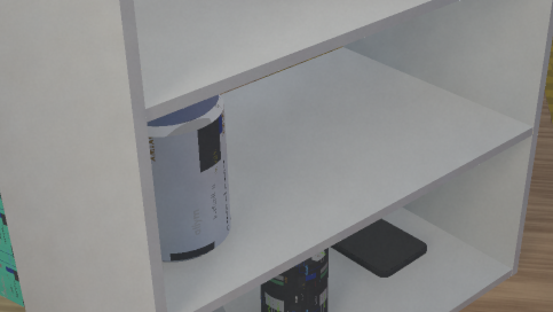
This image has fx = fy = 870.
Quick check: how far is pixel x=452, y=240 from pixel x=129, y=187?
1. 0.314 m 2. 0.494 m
2
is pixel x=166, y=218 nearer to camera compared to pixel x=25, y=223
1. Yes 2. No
1
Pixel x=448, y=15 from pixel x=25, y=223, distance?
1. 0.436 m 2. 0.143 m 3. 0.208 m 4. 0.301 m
1
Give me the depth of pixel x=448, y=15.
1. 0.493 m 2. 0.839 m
2
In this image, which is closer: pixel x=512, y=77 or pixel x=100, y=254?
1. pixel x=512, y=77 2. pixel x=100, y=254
2
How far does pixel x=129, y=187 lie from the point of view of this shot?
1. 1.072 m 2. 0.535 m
2
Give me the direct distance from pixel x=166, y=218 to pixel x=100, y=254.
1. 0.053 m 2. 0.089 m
1
